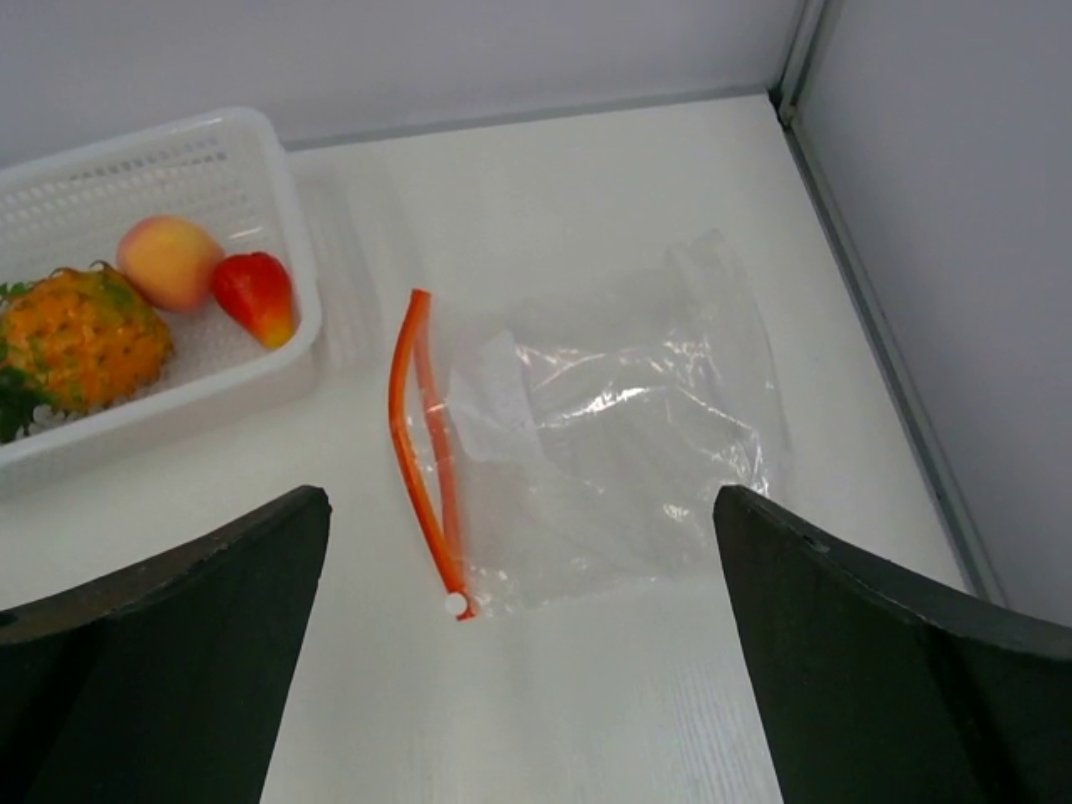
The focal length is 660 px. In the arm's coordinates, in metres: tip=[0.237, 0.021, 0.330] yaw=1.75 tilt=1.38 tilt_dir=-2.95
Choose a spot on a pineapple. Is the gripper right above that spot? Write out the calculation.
Pineapple: pixel (84, 342)
Spot straight below the gripper: (555, 672)
Error right in the image ≈ -0.324 m
Error up in the image ≈ 0.204 m
Image right, in the arm's axes = (cos(yaw), sin(yaw)) = (cos(1.75), sin(1.75)) = (-0.178, 0.984)
Image up, in the arm's axes = (-sin(yaw), cos(yaw)) = (-0.984, -0.178)
Move = error right × image right + error up × image up = -0.324 × (-0.178, 0.984) + 0.204 × (-0.984, -0.178) = (-0.143, -0.355) m
New position = tip + move = (0.237, 0.021) + (-0.143, -0.355) = (0.094, -0.334) m
Length of the move = √((-0.143)² + (-0.355)²) = 0.383 m
Lined up (within 0.02 m)? 0.383 ≥ 0.02, so no
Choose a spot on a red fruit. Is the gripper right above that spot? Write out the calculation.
Red fruit: pixel (252, 283)
Spot straight below the gripper: (555, 672)
Error right in the image ≈ -0.235 m
Error up in the image ≈ 0.280 m
Image right, in the arm's axes = (cos(yaw), sin(yaw)) = (cos(1.75), sin(1.75)) = (-0.178, 0.984)
Image up, in the arm's axes = (-sin(yaw), cos(yaw)) = (-0.984, -0.178)
Move = error right × image right + error up × image up = -0.235 × (-0.178, 0.984) + 0.280 × (-0.984, -0.178) = (-0.234, -0.281) m
New position = tip + move = (0.237, 0.021) + (-0.234, -0.281) = (0.003, -0.260) m
Length of the move = √((-0.234)² + (-0.281)²) = 0.366 m
Lined up (within 0.02 m)? 0.366 ≥ 0.02, so no
